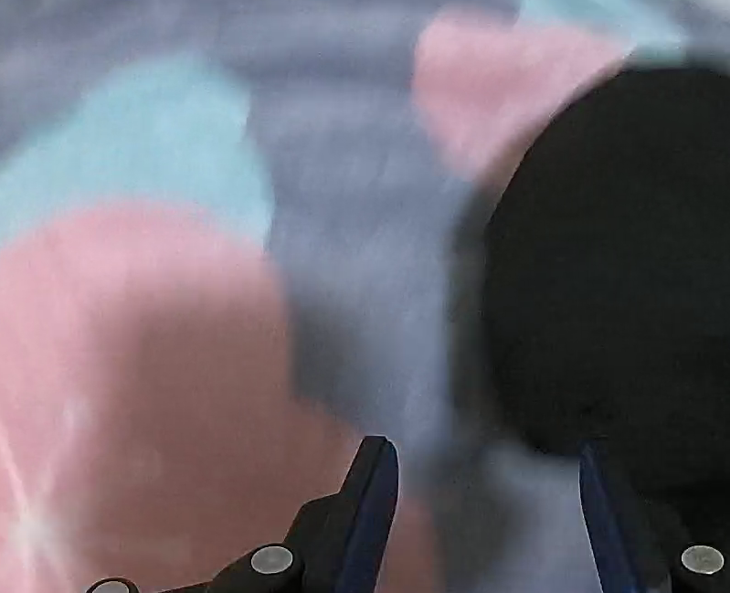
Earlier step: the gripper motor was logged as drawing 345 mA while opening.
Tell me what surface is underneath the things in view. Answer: It looks like a grey-blue fabric patterned with pink and light teal shapes.
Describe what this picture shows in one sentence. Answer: A gripper with two dark jaws is held over a blurry grey-blue fabric with pink and light teal shapes, and a large rounded black object is at the right.
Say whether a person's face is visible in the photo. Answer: No, there is no face visible in the photo.
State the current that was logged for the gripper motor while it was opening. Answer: The logged current was 345 mA.
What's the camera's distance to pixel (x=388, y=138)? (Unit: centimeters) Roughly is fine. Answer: 24 cm
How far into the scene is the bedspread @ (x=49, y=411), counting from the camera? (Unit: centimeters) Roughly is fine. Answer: 16 cm
